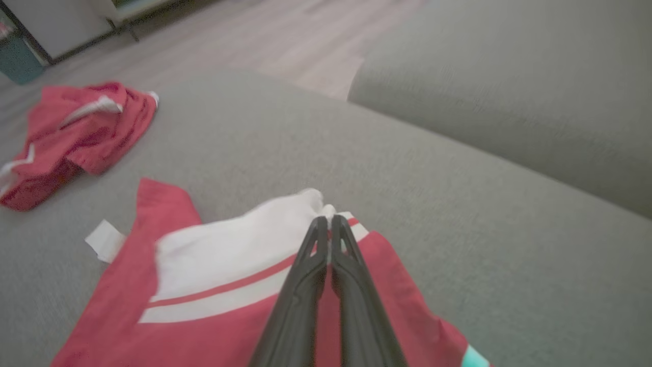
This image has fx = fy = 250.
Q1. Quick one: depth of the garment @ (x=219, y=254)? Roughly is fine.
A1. 7 inches

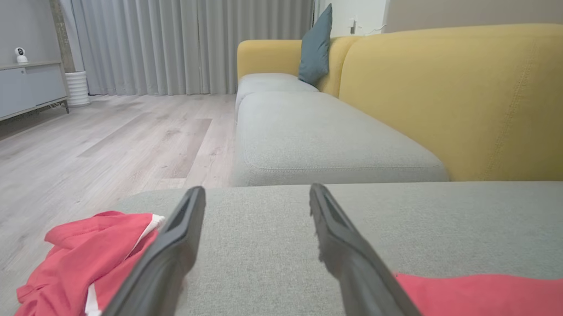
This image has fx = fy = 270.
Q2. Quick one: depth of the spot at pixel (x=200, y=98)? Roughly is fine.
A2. 134 inches

